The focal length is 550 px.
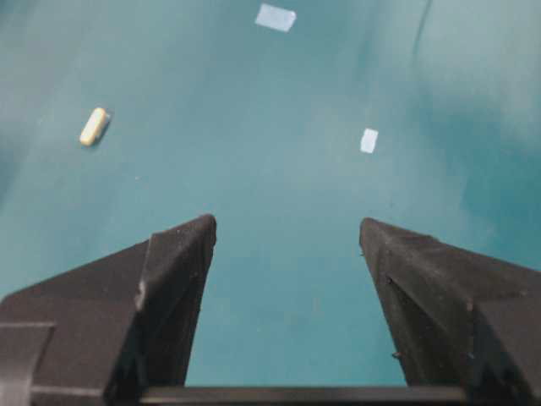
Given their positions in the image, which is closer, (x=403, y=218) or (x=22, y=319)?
(x=22, y=319)

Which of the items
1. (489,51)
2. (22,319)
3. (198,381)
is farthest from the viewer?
(489,51)

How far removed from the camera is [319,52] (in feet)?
1.368

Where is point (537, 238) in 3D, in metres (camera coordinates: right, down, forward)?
(0.204, 0.021, 0.415)

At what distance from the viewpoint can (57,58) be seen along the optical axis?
0.355m

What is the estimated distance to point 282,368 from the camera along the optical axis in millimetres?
327

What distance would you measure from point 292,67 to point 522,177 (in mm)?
199

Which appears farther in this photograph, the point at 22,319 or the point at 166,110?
the point at 166,110

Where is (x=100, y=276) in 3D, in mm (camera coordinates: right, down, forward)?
(-28, 11, 91)

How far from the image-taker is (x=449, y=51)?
0.450m

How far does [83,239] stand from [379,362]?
19.6 centimetres

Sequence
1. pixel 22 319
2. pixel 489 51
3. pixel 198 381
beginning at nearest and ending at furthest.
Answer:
pixel 22 319, pixel 198 381, pixel 489 51

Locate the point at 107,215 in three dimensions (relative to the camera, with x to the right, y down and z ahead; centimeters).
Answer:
(-9.6, 0.3, 33.2)

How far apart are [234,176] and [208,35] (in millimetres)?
112

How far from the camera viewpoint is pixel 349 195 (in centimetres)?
38.1

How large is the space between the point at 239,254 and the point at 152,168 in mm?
77

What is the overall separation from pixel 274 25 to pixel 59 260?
0.762 ft

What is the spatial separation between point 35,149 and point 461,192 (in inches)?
11.65

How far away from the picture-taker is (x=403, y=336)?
13.0 centimetres

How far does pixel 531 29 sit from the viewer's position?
491 mm

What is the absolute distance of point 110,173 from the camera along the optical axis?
34.1cm

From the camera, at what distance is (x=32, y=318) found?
0.251ft
